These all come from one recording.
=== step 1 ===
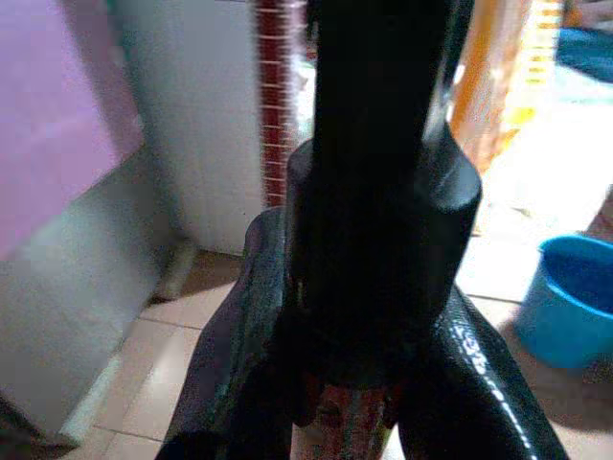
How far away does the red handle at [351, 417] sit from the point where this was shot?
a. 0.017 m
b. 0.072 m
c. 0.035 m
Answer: b
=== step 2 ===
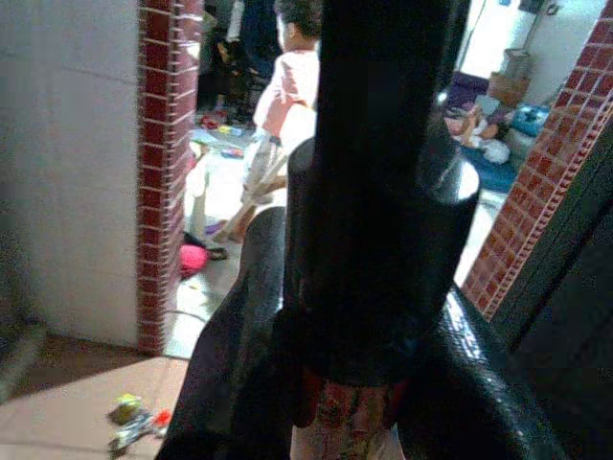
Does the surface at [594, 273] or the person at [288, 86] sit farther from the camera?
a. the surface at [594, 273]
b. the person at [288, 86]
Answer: b
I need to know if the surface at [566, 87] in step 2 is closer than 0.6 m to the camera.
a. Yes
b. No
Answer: b
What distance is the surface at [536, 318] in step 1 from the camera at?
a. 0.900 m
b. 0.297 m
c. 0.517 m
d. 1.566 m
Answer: a
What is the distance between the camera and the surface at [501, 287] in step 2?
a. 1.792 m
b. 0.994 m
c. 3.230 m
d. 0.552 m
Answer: b
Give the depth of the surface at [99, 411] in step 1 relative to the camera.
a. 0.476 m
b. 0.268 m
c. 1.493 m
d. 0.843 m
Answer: d
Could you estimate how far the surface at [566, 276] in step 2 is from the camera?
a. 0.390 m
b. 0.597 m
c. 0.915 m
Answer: c
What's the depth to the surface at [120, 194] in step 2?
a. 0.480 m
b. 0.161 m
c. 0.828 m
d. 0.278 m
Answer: c
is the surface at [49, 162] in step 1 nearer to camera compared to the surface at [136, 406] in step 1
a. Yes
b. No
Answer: a
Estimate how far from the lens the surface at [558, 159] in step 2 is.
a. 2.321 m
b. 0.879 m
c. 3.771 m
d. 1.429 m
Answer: b
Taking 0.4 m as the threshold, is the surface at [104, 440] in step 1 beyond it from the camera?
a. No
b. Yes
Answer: b
